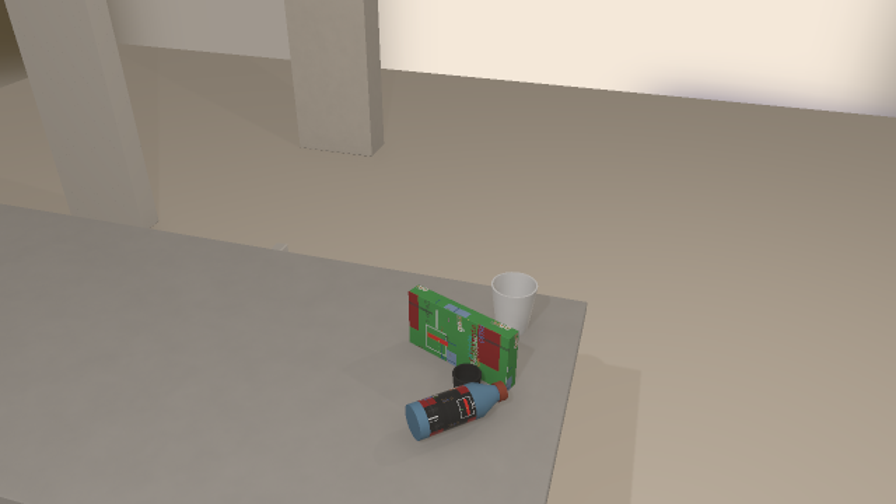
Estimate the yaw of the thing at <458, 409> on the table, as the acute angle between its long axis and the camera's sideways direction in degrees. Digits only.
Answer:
27
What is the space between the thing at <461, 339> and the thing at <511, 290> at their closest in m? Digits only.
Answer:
0.08
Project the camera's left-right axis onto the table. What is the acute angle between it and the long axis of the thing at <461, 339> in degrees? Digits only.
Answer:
39
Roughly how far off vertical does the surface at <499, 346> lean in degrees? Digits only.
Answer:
0
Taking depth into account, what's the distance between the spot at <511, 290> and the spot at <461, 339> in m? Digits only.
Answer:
0.18
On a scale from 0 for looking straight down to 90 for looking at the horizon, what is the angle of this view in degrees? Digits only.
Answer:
59
